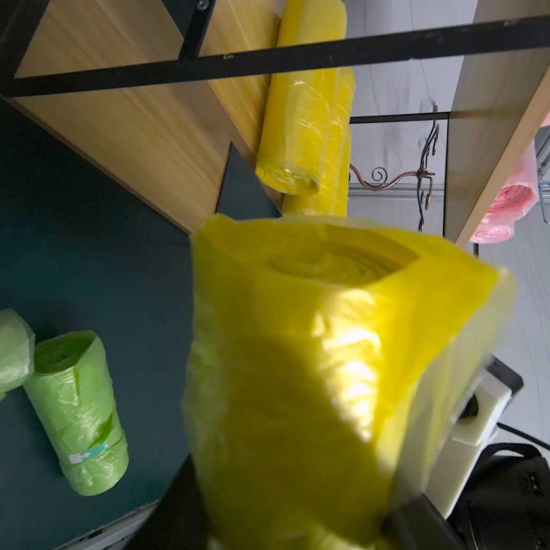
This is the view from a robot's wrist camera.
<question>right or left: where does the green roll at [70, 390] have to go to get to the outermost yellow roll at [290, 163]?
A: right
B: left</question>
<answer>A</answer>
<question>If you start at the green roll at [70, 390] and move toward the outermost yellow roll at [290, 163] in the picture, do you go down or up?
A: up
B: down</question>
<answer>A</answer>
